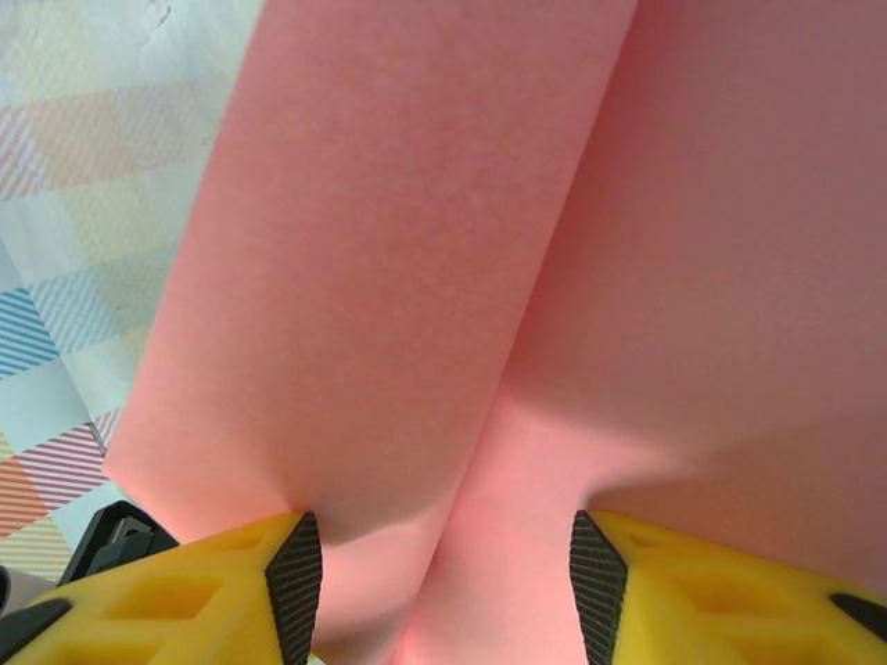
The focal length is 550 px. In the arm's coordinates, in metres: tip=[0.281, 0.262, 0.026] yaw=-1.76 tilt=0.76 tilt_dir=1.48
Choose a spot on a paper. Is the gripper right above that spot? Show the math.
Paper: pixel (416, 208)
Where the gripper would land: (508, 483)
Offset right in the picture ≈ -0.010 m
Offset up in the picture ≈ 0.054 m
Picture right, in the arm's axes = (cos(yaw), sin(yaw)) = (cos(-1.76), sin(-1.76)) = (-0.188, -0.982)
Picture up, in the arm's axes = (-sin(yaw), cos(yaw)) = (0.982, -0.188)
Move = offset right · picture right + offset up · picture up = -0.010 · (-0.188, -0.982) + 0.054 · (0.982, -0.188) = (0.055, 0.000) m
Goal = tip + move = (0.281, 0.262) + (0.055, 0.000) = (0.336, 0.262) m
Length of the move = √(0.055² + 0.000²) = 0.055 m
Lined up (within 0.02 m)? 0.055 ≥ 0.02, so no
